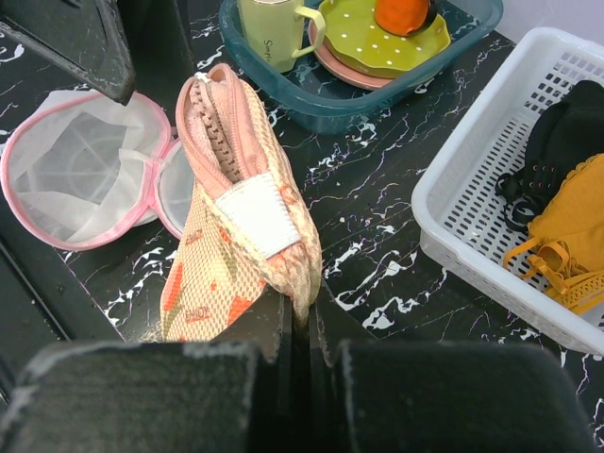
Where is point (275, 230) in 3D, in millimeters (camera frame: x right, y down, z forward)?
(-8, 0, 103)

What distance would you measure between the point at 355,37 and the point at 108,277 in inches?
18.07

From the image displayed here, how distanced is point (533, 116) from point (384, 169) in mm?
232

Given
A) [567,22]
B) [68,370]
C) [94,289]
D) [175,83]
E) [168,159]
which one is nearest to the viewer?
[68,370]

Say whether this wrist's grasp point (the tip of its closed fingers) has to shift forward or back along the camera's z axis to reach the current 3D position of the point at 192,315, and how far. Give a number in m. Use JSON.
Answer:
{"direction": "forward", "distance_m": 0.044}

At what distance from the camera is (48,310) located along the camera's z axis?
375 mm

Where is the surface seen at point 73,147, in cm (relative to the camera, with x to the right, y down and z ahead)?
(-26.7, -9.5, 42.0)

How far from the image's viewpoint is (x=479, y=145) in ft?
1.493

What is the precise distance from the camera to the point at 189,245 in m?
0.215

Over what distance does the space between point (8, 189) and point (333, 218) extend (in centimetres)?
30.8

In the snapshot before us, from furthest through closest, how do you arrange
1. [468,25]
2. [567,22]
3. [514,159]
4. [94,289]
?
1. [468,25]
2. [567,22]
3. [514,159]
4. [94,289]

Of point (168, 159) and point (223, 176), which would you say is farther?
point (168, 159)

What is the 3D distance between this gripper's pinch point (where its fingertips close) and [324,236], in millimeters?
274

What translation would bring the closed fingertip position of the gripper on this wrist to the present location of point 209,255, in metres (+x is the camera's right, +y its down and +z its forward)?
(-0.049, -0.006, 0.046)

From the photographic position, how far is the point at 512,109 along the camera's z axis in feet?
1.650

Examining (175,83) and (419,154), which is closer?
(175,83)

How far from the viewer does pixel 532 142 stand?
429mm

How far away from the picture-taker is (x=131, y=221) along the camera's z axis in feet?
1.275

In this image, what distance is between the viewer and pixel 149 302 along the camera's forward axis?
0.378 meters

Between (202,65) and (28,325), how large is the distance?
0.386 metres

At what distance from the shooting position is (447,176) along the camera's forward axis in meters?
0.383

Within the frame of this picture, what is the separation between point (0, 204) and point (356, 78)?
18.28 inches

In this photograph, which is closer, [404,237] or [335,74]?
[404,237]

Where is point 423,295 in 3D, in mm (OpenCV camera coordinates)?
(127, 71, 399)

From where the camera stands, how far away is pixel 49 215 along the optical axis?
0.360 meters

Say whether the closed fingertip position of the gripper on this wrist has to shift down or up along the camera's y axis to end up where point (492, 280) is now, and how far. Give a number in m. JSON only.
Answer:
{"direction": "down", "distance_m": 0.022}

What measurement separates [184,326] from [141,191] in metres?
0.249
